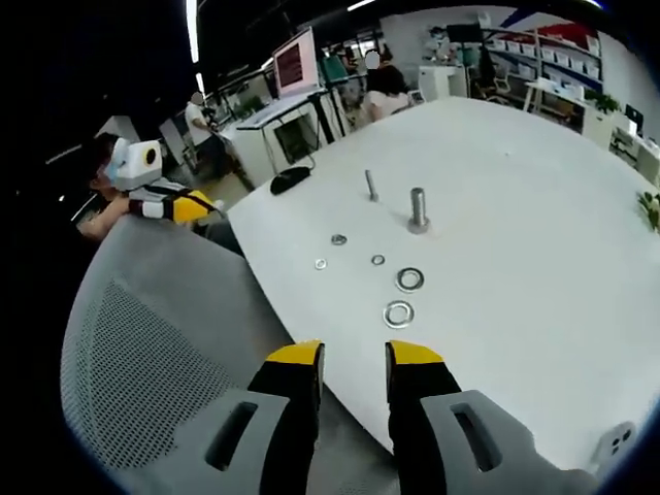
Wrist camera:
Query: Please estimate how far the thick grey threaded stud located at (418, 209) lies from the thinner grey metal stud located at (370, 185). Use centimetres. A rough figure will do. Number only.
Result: 12
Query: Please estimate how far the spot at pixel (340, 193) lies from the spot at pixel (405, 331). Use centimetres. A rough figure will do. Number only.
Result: 30
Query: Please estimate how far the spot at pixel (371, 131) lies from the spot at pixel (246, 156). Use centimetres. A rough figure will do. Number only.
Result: 166
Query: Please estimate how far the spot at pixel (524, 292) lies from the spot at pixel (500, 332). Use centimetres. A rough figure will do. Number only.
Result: 7
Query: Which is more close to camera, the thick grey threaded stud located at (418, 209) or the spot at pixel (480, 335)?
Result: spot at pixel (480, 335)
